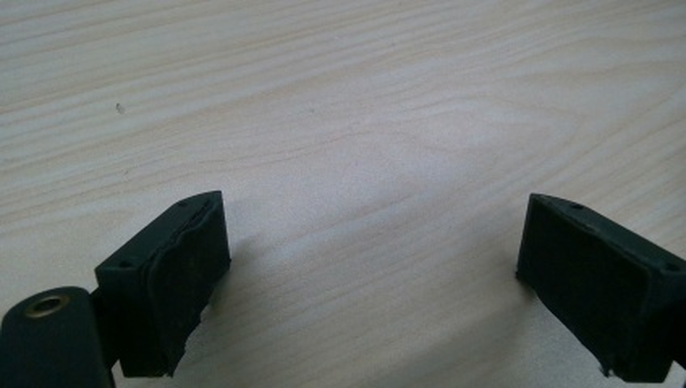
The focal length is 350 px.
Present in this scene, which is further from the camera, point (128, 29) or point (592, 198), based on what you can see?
point (128, 29)

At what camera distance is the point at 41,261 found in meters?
0.101

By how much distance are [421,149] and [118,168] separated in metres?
0.101

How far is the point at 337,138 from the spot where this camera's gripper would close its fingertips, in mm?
30

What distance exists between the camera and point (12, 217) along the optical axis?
10.8 centimetres

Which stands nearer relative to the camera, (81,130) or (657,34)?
(81,130)

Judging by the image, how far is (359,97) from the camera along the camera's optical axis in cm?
13.0

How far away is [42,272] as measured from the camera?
0.100 meters

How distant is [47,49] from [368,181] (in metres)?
0.143

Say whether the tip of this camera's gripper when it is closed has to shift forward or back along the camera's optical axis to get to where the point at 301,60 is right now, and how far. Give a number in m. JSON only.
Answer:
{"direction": "forward", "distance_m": 0.026}

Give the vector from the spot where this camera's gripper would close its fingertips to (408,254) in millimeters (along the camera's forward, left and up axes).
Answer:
(-11, -9, -10)

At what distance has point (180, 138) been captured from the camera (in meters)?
0.122

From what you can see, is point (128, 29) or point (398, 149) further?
point (128, 29)

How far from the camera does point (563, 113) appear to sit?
127 millimetres

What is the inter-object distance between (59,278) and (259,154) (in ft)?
0.222

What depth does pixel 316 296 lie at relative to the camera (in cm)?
9.7

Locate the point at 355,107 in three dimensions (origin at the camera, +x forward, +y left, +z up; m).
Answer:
(0.128, -0.004, 0.032)

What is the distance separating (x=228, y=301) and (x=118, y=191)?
53 mm

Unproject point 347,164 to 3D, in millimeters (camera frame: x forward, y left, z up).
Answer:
(117, -1, 10)

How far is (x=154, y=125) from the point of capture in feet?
0.408

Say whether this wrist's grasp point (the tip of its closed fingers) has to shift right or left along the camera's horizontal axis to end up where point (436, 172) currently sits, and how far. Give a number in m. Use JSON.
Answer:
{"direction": "right", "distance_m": 0.021}

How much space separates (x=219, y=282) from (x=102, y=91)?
91mm

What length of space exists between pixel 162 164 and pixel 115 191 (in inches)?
0.65

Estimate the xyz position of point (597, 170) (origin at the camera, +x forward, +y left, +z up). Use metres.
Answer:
(0.116, -0.085, 0.008)

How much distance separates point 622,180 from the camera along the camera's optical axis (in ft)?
0.375
